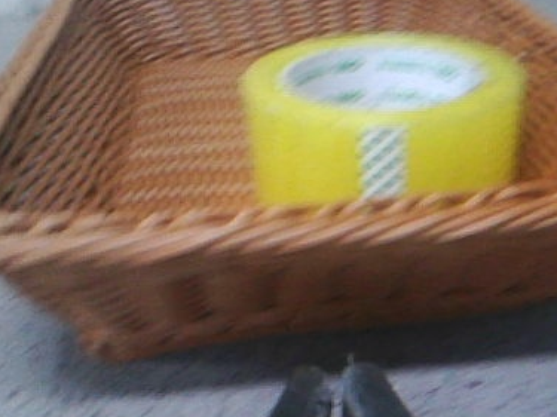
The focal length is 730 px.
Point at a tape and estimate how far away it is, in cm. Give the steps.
Pixel: (382, 115)
Opposite edges: (248, 126), (522, 104)
Span in pixels = √((522 − 248)² + (126 − 104)²) = 275 px
True span ≈ 10.4 cm
Depth = focal length × true span ÷ span in pixels = 730 × 10.4 ÷ 275 = 27.6 cm
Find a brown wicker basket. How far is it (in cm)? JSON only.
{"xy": [91, 181], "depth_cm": 30.9}
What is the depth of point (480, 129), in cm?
26.0
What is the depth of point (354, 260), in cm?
21.1
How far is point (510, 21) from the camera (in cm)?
35.8
